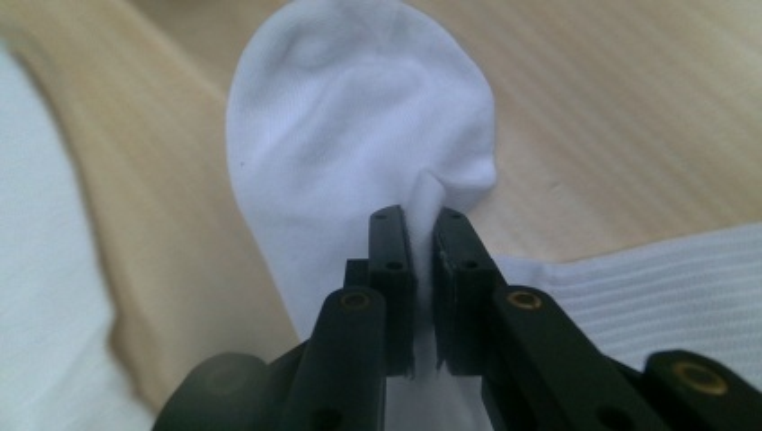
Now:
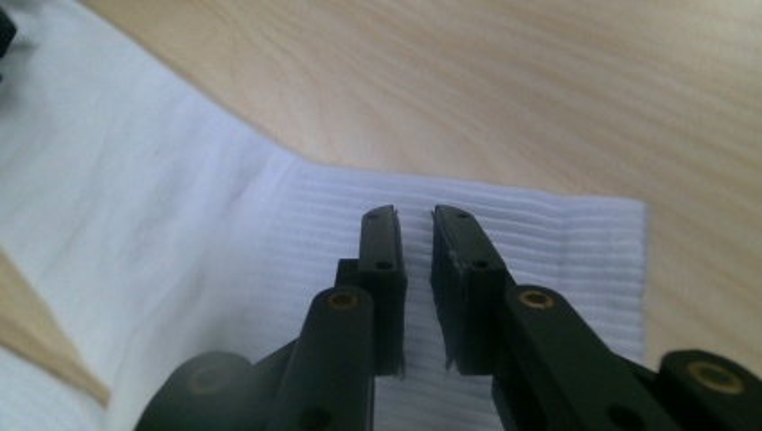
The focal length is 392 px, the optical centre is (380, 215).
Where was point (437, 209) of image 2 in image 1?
moved
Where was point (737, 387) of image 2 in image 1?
on the gripper
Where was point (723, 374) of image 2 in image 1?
on the gripper
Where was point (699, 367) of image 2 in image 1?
on the gripper
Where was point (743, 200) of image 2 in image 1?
out of view
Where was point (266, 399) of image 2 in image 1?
on the gripper
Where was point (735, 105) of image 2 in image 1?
out of view
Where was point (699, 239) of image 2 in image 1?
out of view
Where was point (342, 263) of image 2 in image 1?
on the gripper
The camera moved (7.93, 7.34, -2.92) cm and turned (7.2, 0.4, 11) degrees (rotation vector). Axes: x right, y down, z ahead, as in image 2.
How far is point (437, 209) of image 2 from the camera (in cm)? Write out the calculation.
In image 1: it moved, so can't triangulate
Depth ≈ 9.8 cm
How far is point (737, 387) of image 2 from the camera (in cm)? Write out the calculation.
In image 1: it moves with the camera, so can't triangulate
Depth ≈ 5.2 cm
